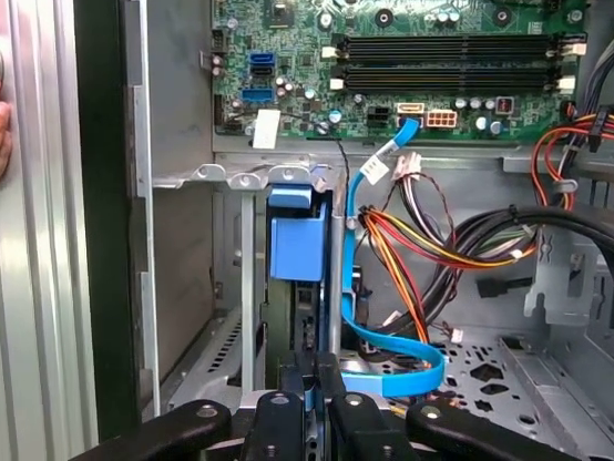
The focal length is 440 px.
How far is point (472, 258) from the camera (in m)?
0.249
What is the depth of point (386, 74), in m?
0.294
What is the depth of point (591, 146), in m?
0.253
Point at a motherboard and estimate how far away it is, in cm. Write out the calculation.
Position in the image: (355, 31)
Edge pixels: (213, 29), (584, 38)
Span in the image = sqrt((584 - 213)**2 + (38 - 29)**2) = 371 px
Real span ~ 23.8 cm
Depth = focal length * real span / span in the image = 440 * 23.8 / 371 = 28.2 cm
